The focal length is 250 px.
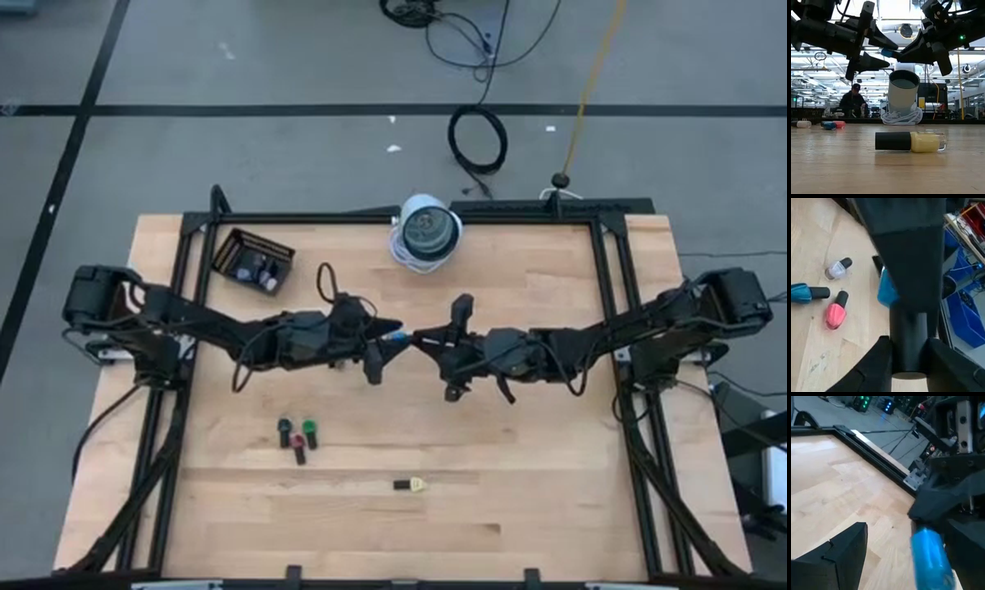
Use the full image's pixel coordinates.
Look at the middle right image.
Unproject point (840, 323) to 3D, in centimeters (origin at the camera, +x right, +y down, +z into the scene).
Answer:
(-6.0, 3.5, 30.9)

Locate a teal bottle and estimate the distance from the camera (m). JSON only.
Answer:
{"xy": [806, 293], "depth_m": 0.287}

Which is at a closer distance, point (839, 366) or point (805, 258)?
point (839, 366)

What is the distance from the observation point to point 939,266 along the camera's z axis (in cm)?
9.2

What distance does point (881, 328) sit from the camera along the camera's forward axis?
1.288ft

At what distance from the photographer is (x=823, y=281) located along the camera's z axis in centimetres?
34.5

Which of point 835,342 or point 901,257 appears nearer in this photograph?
point 901,257

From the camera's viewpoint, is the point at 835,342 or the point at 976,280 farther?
the point at 976,280

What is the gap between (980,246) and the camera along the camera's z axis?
260.3 centimetres

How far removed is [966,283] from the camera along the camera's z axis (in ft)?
9.974

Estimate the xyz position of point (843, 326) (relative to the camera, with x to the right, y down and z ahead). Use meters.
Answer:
(-0.060, 0.042, 0.326)

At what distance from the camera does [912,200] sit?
9.4 cm

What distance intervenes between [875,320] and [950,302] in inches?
114.48

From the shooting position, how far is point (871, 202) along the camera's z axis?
0.312ft

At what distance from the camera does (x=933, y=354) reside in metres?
0.088

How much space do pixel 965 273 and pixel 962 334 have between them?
77.4 centimetres

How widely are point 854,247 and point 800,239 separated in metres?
0.126

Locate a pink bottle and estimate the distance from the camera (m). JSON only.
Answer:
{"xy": [836, 311], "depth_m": 0.311}

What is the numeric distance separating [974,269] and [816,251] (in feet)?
9.852

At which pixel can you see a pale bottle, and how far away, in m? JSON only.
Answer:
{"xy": [840, 268], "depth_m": 0.368}
